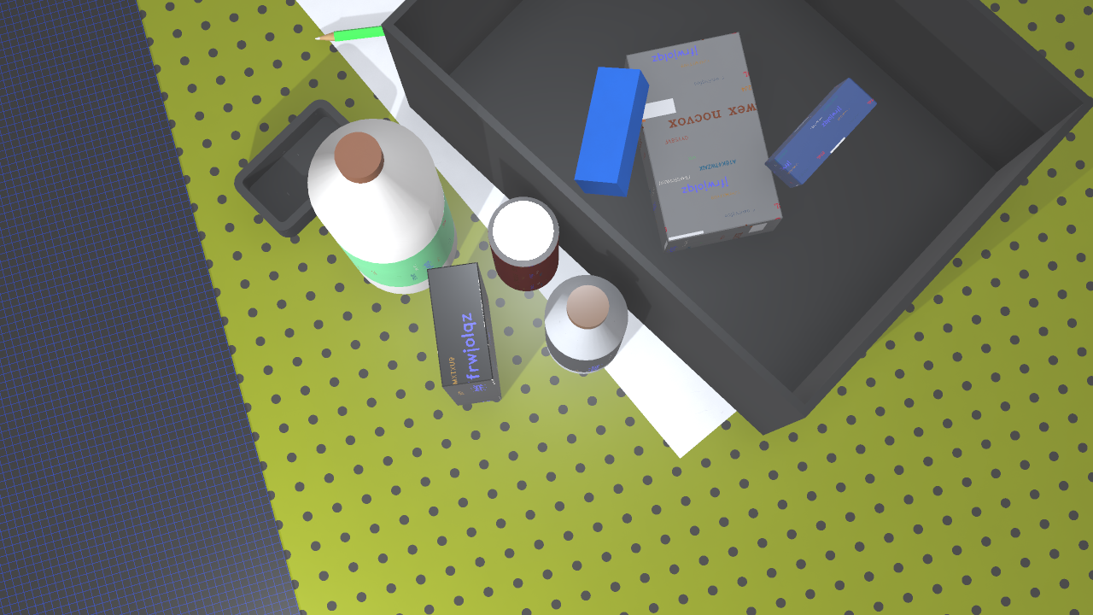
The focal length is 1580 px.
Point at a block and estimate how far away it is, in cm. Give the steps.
Position in the image: (611, 131)
Opposite edges: (599, 194), (625, 68)
Size in pixels = √((625 − 599)² + (194 − 68)²) = 129 px
Physical size ≈ 10.1 cm
Depth = focal length × physical size / size in pixels = 1580 × 10.1 / 129 = 123.7 cm
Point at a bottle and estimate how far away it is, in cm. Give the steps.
Position in the image: (585, 323)
Opposite edges: (545, 324), (627, 324)
Size in pixels = 627 − 545 = 82 px
Physical size ≈ 6.0 cm
Depth = focal length × physical size / size in pixels = 1580 × 6.0 / 82 = 115.6 cm
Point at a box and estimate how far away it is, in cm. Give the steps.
Position in the image: (821, 133)
Opposite edges: (780, 177), (861, 89)
Size in pixels = √((861 − 780)² + (177 − 89)²) = 120 px
Physical size ≈ 8.9 cm
Depth = focal length × physical size / size in pixels = 1580 × 8.9 / 120 = 117.2 cm
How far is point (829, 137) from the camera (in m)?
1.184
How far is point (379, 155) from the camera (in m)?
1.000
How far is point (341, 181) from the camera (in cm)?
102.8
